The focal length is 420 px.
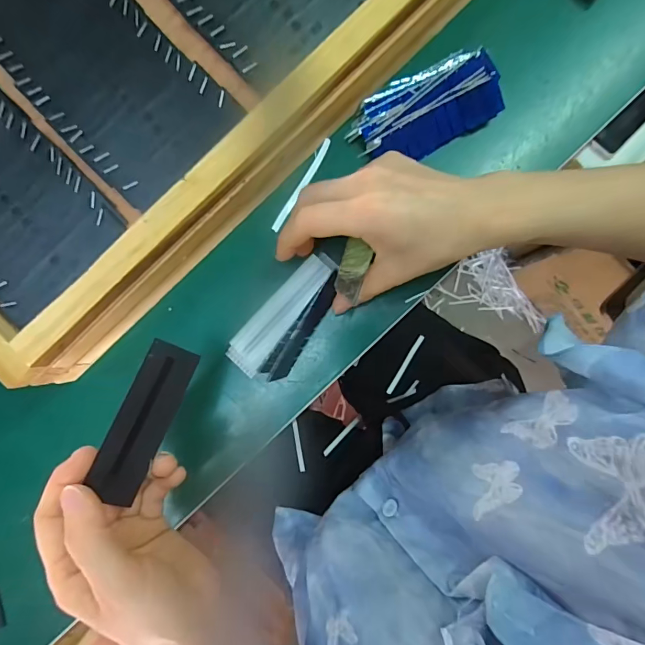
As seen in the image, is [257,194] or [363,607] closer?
[363,607]

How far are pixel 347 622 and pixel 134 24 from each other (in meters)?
0.390

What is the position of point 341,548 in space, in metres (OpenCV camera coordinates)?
(0.014, 0.160, 0.294)

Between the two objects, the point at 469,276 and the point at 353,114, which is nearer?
the point at 353,114

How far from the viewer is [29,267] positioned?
26.2cm

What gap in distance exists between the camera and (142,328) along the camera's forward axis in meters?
0.315

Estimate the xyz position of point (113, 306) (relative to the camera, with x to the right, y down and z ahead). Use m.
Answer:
(-0.133, -0.011, 0.266)

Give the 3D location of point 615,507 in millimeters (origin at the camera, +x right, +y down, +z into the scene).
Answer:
(124, 78, 176)

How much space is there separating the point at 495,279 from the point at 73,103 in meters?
0.953

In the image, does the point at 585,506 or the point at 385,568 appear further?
the point at 385,568

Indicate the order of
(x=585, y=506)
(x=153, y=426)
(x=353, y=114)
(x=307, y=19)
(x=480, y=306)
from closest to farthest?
(x=585, y=506), (x=153, y=426), (x=307, y=19), (x=353, y=114), (x=480, y=306)

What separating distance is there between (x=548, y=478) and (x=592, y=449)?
0.025 metres

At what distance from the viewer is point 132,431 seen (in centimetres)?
23.5

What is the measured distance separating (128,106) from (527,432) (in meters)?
0.310

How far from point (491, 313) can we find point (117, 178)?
93.8 cm

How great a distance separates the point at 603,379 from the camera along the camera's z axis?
0.197 meters

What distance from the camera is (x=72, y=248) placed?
0.261 metres

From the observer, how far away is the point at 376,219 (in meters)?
0.235

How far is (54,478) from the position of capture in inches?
8.57

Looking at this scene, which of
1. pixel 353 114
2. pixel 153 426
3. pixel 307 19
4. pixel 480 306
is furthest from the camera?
pixel 480 306

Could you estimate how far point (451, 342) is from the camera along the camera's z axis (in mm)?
552

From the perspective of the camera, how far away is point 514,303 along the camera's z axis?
1.018m

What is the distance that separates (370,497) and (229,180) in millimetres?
248
